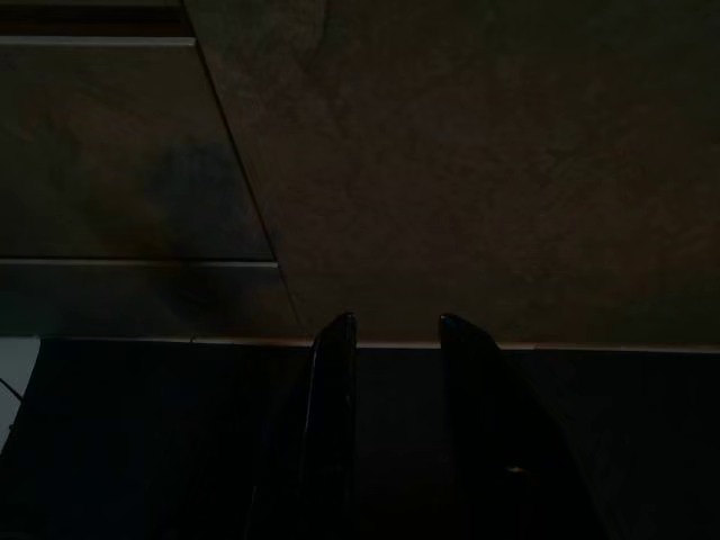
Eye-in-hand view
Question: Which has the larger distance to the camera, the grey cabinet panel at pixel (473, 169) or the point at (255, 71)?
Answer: the grey cabinet panel at pixel (473, 169)

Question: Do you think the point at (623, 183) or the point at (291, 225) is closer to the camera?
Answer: the point at (623, 183)

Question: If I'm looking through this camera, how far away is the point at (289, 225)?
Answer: around 40.5 centimetres

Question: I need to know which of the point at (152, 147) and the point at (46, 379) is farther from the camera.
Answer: the point at (46, 379)

